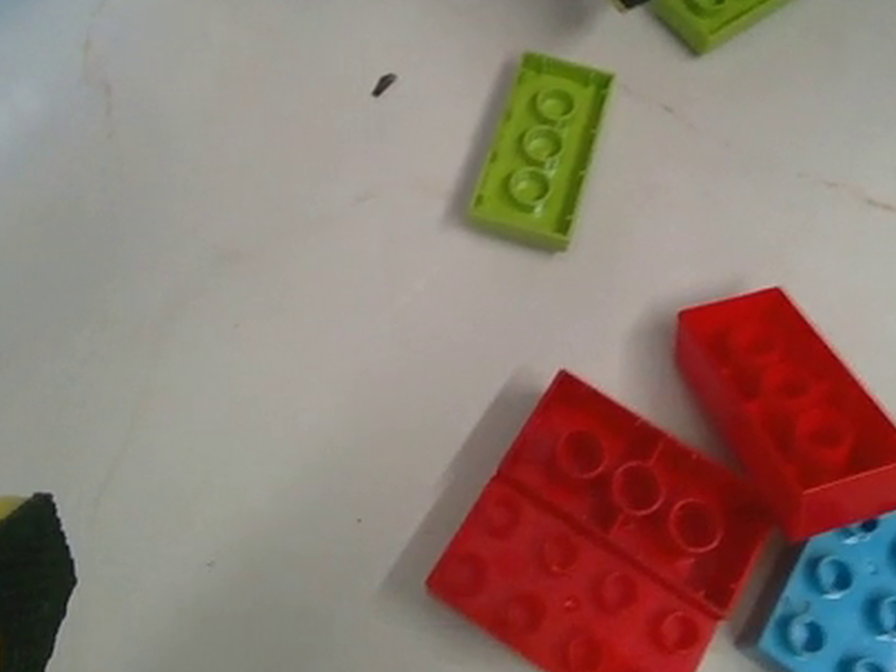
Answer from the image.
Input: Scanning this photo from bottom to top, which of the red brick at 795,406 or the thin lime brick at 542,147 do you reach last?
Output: the thin lime brick
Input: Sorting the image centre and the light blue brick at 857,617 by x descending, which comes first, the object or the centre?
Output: the object
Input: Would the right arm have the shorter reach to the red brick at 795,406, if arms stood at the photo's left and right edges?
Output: yes
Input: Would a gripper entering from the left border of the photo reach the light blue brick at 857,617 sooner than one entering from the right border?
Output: no
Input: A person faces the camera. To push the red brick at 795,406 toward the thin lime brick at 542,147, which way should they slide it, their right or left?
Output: right
